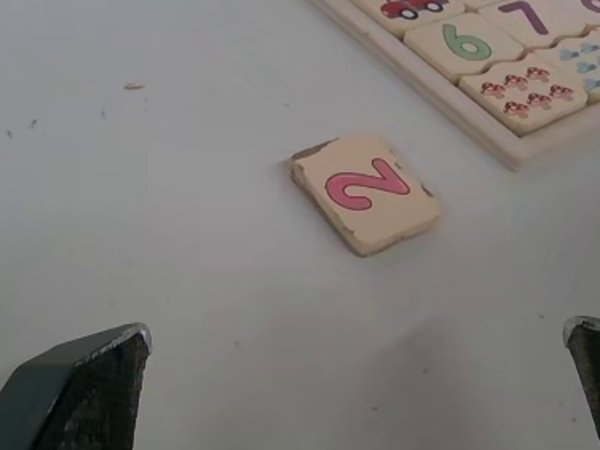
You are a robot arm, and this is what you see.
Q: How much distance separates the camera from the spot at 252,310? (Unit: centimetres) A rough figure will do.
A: It's about 14 centimetres away.
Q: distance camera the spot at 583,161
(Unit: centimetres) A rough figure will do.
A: Around 19 centimetres.
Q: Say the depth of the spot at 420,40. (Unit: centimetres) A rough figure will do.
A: Roughly 21 centimetres from the viewpoint.
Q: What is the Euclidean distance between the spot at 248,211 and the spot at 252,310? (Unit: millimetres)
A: Around 29 millimetres.
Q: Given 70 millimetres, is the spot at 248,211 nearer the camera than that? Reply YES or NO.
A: NO.
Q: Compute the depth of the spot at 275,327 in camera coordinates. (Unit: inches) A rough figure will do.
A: The camera is 5 inches from the spot at 275,327.
